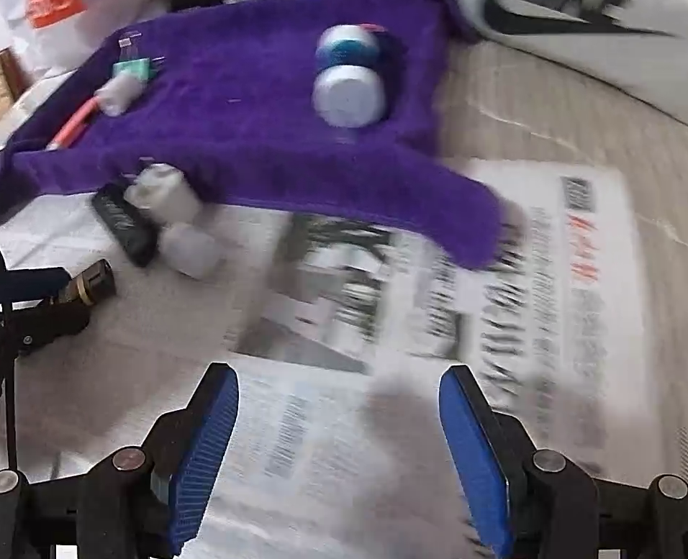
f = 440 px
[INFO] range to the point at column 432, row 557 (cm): 12.1
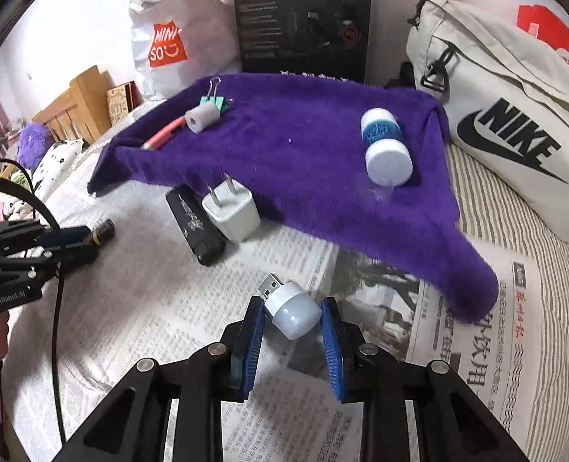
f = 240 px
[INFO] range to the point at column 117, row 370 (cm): 10.2
